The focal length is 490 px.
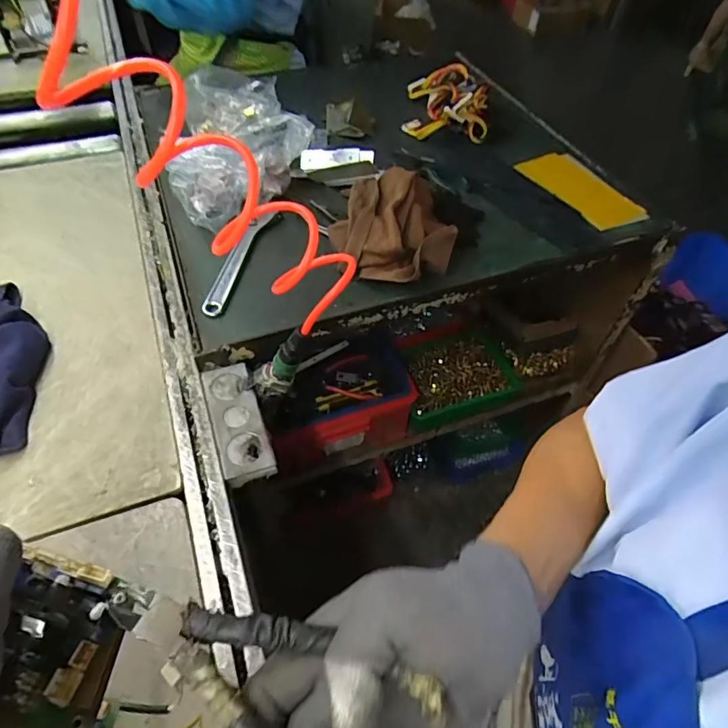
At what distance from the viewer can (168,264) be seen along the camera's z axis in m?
0.727

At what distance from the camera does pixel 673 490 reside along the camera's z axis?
0.261 meters

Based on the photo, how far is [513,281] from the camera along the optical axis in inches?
29.01

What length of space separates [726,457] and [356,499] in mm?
961

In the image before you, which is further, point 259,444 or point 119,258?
point 119,258

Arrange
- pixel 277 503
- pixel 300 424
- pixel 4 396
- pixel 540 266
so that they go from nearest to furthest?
pixel 4 396 → pixel 540 266 → pixel 300 424 → pixel 277 503

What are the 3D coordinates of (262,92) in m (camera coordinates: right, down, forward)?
(-0.209, -0.562, 1.009)

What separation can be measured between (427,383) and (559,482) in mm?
690

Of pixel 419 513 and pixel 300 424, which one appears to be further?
pixel 419 513

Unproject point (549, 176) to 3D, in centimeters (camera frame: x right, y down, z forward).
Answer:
(37.8, -38.3, 99.6)

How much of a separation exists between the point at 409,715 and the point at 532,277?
0.640m

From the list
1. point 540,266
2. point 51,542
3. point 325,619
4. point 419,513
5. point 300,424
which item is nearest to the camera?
point 325,619

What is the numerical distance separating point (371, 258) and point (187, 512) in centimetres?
40.6

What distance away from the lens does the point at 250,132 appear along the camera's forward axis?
0.809m

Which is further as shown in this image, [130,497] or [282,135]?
[282,135]

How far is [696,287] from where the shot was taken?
144.8 centimetres

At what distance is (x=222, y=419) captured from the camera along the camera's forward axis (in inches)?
22.33

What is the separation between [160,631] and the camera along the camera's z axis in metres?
0.217

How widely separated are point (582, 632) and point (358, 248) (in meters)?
0.530

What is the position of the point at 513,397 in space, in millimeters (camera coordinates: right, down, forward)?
(314, 70, 1025)

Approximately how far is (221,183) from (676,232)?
734 millimetres

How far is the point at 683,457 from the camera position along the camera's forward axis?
10.20 inches

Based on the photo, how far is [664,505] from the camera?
0.265 metres
